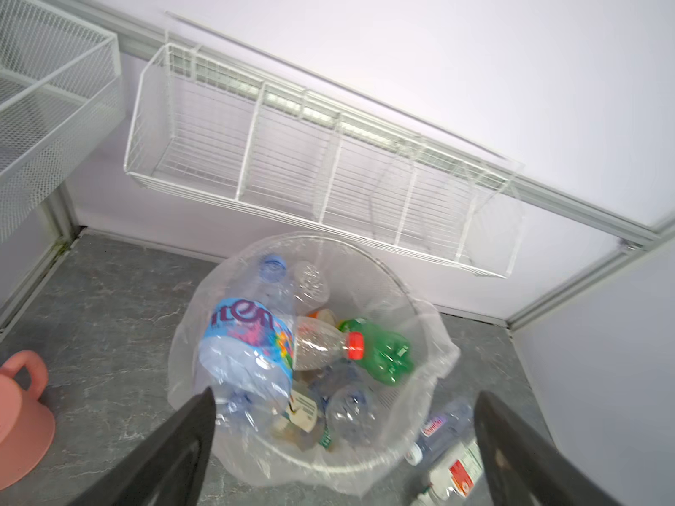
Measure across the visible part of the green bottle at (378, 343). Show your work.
Real size: about 5.5 cm
Endpoints: (360, 365), (389, 331)
Size in pixels = sqrt((389 - 360)^2 + (365 - 331)^2) = 45 px
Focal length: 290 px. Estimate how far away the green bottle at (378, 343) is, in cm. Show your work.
Distance = focal length * real size / size in pixels = 290 * 5.5 / 45 = 35.4 cm
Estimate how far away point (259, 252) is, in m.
0.353
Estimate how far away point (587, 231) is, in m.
0.650
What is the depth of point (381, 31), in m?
0.368
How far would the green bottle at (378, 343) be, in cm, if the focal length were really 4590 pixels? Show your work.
Distance = focal length * real size / size in pixels = 4590 * 5.5 / 45 = 561.0 cm
